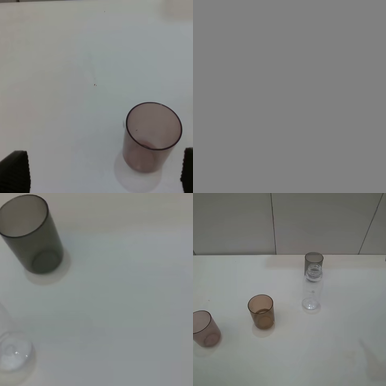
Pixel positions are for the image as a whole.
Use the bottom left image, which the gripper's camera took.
Does the smoky grey cup @ [29, 233] fall at a range of less than 10 cm from the camera? True or false? False
Which of these two is further from the camera: the spot at pixel [1, 197], the spot at pixel [74, 359]? Answer in a sentence. Between the spot at pixel [1, 197] and the spot at pixel [74, 359], the one lying at greater depth is the spot at pixel [1, 197].
Depth to the spot at pixel [161, 308], please. Use centimetres. Answer in a sentence. The camera sees the spot at pixel [161, 308] at a depth of 36.8 cm.
